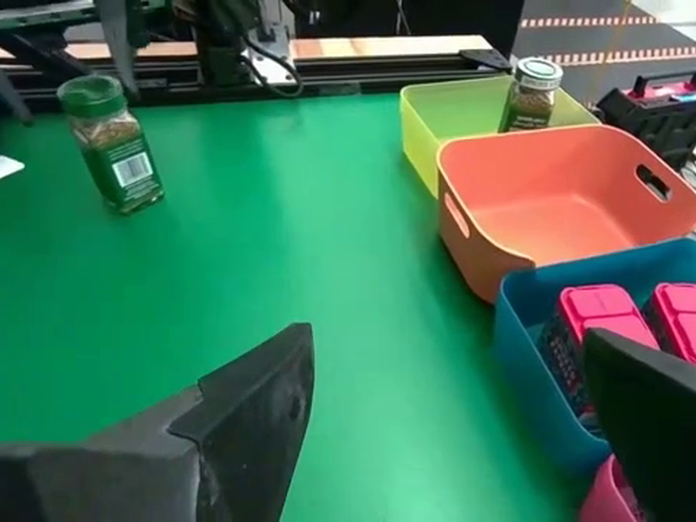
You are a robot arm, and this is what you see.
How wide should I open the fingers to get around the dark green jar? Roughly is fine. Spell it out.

Five centimetres

